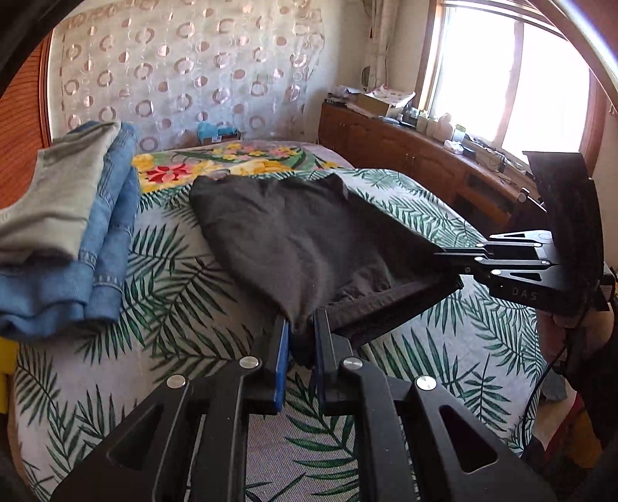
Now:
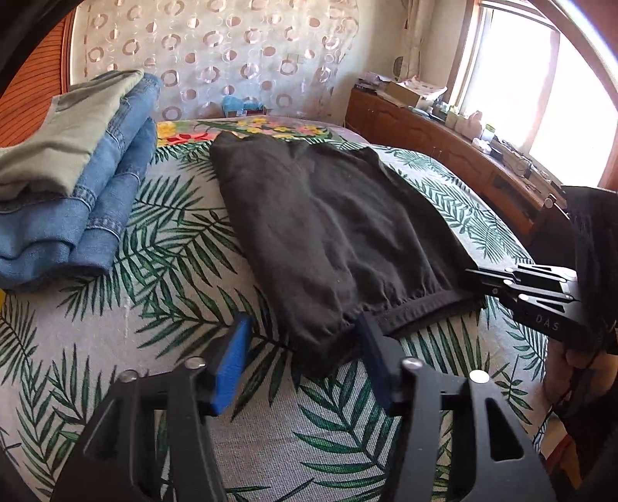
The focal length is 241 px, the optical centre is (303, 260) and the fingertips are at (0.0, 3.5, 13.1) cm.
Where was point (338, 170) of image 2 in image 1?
[307, 202]
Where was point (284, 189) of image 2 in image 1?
[260, 227]
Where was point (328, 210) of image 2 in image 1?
[302, 241]
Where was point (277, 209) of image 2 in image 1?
[256, 246]
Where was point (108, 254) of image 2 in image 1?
[115, 306]
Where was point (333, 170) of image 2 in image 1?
[302, 203]
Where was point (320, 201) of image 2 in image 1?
[293, 234]
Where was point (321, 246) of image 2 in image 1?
[299, 277]
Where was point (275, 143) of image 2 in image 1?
[247, 183]
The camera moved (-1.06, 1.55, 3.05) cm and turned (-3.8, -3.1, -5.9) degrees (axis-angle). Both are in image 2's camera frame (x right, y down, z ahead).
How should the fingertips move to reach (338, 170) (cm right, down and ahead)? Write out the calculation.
Match in image 1: (307, 202)
Lens distortion: too large to triangulate
Depth: about 24.6 cm
Right of the camera: about 3.9 cm
Down from the camera: about -9.9 cm
Offset = (right, down, depth) - fingertips = (3.9, -9.9, 24.6) - (0.0, 3.5, 13.1) = (3.9, -13.4, 11.5) cm
Would closing now pinch that exact spot? no
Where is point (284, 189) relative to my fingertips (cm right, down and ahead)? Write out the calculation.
Match in image 1: (260, 227)
Lens distortion: too large to triangulate
Depth: about 19.4 cm
Right of the camera: about -1.5 cm
Down from the camera: about -6.0 cm
Offset = (right, down, depth) - fingertips = (-1.5, -6.0, 19.4) - (0.0, 3.5, 13.1) = (-1.5, -9.5, 6.3) cm
Would closing now pinch that exact spot? no
